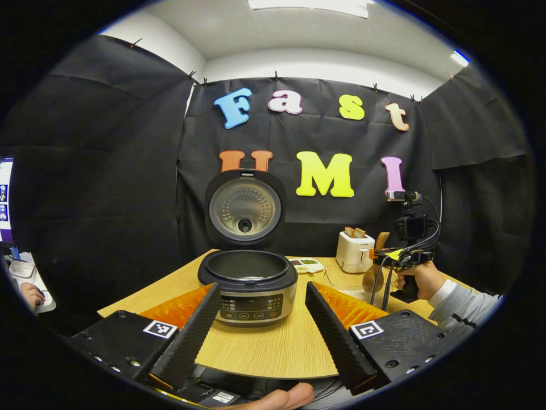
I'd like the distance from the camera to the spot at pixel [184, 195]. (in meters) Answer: 1.008 meters.
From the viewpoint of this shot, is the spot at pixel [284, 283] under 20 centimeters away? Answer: Nope.
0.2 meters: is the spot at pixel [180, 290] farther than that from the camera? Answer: Yep.
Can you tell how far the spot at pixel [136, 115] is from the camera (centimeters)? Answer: 62.2 centimeters.
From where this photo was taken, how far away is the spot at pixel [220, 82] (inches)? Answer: 40.0 inches.
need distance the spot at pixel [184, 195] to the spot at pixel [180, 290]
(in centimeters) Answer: 72.4 centimeters.
